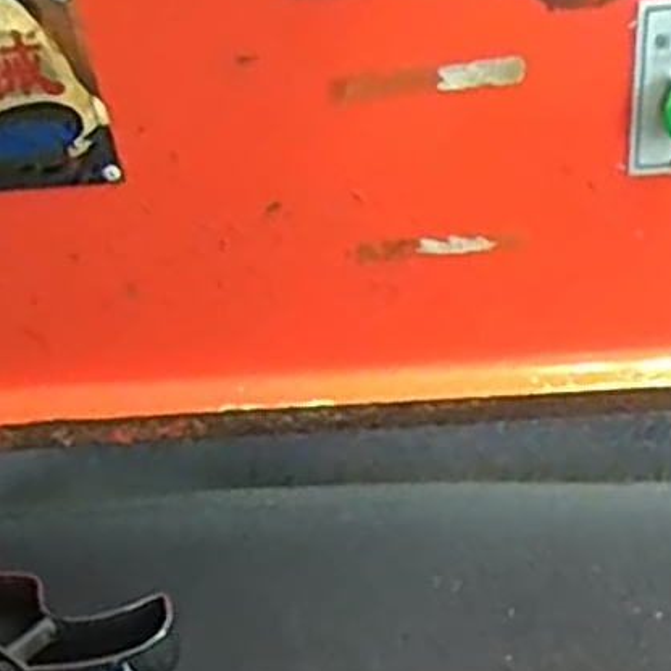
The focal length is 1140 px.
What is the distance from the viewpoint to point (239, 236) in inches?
25.35

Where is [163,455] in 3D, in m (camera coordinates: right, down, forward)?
(-0.112, 0.080, 0.756)

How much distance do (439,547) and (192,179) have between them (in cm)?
24.9

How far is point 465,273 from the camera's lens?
2.153 ft

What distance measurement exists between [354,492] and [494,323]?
0.443 feet

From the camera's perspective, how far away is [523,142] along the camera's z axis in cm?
60.6

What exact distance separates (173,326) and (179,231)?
74 mm

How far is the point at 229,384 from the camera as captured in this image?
0.695 meters

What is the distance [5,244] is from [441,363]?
0.832ft

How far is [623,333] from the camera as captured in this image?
26.55 inches

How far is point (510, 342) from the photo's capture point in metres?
0.682

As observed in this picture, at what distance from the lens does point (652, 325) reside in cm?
66.9

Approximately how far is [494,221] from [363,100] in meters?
0.098

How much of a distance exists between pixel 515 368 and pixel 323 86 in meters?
0.198

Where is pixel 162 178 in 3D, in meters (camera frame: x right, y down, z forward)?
(-0.090, -0.081, 0.631)

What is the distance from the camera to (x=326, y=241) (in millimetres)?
641

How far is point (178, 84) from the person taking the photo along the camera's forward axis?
60.4cm

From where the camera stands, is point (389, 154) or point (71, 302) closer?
point (389, 154)

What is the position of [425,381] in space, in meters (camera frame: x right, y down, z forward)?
(0.054, 0.028, 0.683)

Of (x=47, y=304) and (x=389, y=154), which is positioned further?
(x=47, y=304)
